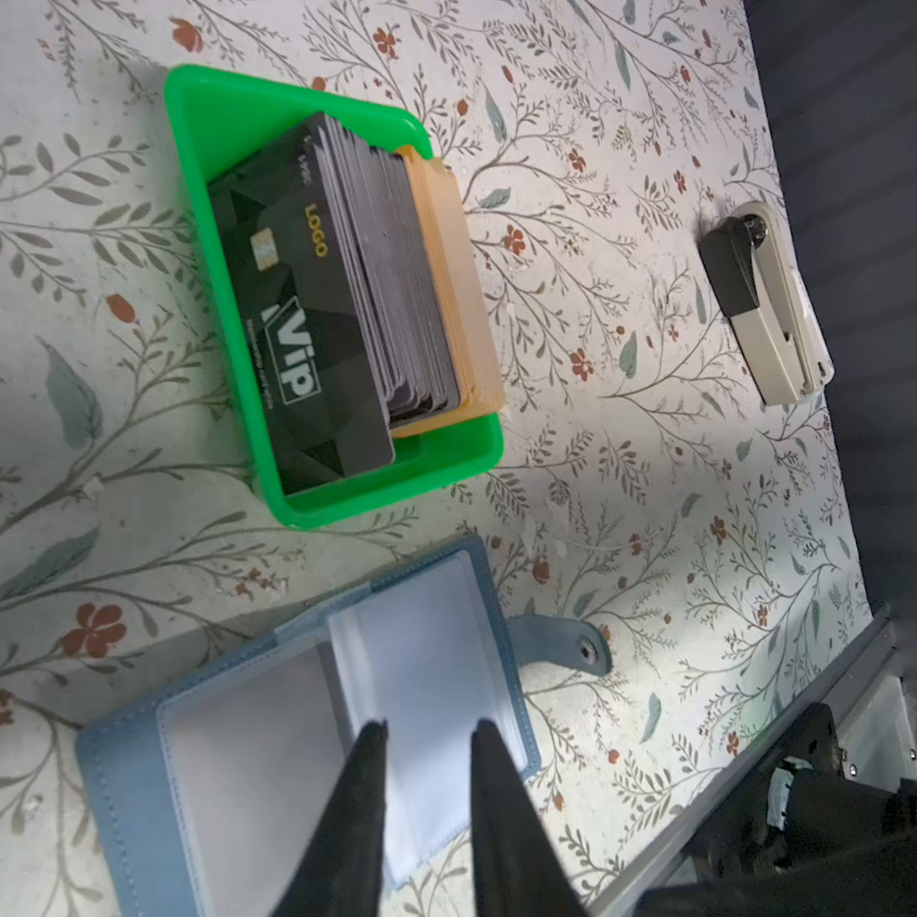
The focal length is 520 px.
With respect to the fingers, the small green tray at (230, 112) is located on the left.
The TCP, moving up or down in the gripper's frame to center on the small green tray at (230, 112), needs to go 10.6 centimetres up.
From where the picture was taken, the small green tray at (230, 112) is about 16.2 centimetres away.
